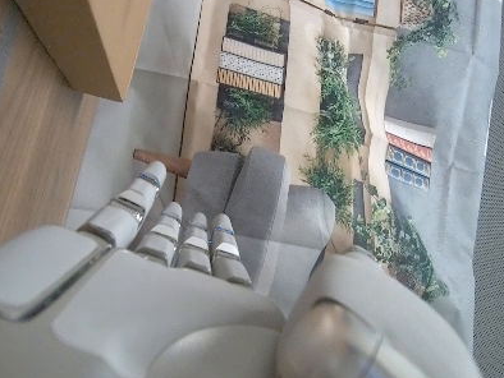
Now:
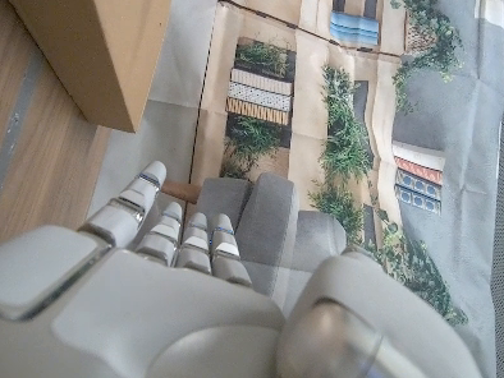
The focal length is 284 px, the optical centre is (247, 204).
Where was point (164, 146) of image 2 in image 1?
[153, 117]
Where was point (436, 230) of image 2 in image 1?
[424, 206]
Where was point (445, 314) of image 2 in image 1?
[428, 287]
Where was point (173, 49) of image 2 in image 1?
[161, 14]
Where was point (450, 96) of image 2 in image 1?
[444, 72]
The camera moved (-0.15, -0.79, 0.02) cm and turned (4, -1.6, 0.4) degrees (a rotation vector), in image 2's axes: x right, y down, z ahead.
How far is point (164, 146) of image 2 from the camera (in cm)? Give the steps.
Same point in image 1: (153, 117)
Lens distortion: small, but non-square pixels can throw off triangulation
Estimated depth: about 52.8 cm
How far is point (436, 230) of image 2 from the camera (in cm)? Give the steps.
Same point in image 1: (424, 206)
Lens distortion: small
Corrected for the turn = (424, 206) rotated by (-4, 1.6, -0.4) degrees = (436, 225)
Shift in y = 225 - 230 = -5 px, too small to triangulate
Estimated depth: about 65.7 cm
